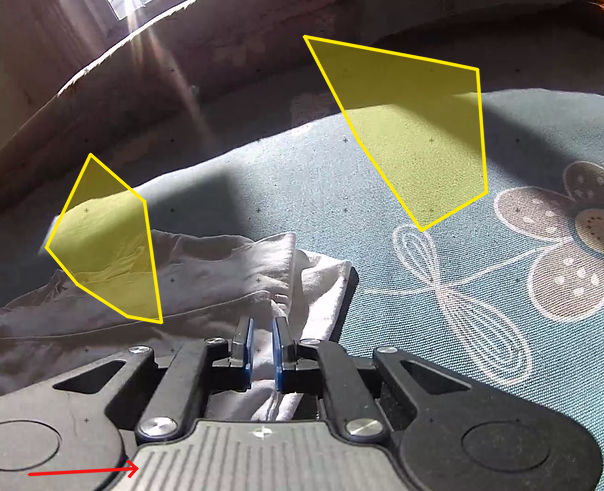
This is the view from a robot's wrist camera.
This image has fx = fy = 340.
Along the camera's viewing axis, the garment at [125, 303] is 26.6 cm out.
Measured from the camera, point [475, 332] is 15.9 cm away.
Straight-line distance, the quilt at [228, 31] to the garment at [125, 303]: 63.5 cm.
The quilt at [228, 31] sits 64.1 cm from the camera.
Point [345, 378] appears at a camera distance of 7.9 cm.
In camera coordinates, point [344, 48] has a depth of 60.2 cm.
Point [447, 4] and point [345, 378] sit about 60.1 cm from each other.
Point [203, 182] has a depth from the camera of 37.9 cm.
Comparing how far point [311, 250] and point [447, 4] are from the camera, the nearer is point [311, 250].
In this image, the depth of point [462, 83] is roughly 34.4 cm.
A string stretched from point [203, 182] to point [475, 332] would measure 31.9 cm.
